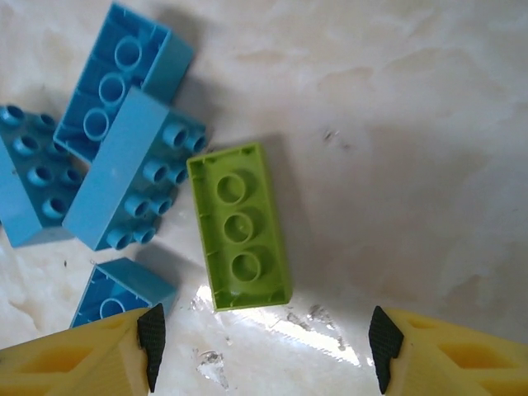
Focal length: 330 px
**Question:** Gripper's leading side when heading for the blue lego @ (136, 53), camera view: right or left?
**Answer:** left

**Question:** If a robot asked for the rightmost of the blue brick @ (129, 189) and the lime green brick @ (248, 271) picked the blue brick @ (129, 189), did it make a mistake?
**Answer:** yes

**Question:** If the image is covered over from the top downward, is the blue brick @ (129, 189) hidden before the blue lego @ (136, 53)?
**Answer:** no

**Question:** Suppose this picture is shown in an ordinary, unmirrored preview. Does the blue lego @ (136, 53) appear on the left or right side of the lime green brick @ (248, 271)?
**Answer:** left

**Question:** Would a person facing the camera need to reach to their left to get the blue brick @ (129, 189)?
**Answer:** no

**Question:** In a top-to-bottom list of what's in the photo, would the blue lego @ (136, 53) be placed ahead of the blue brick @ (129, 189)?
**Answer:** yes

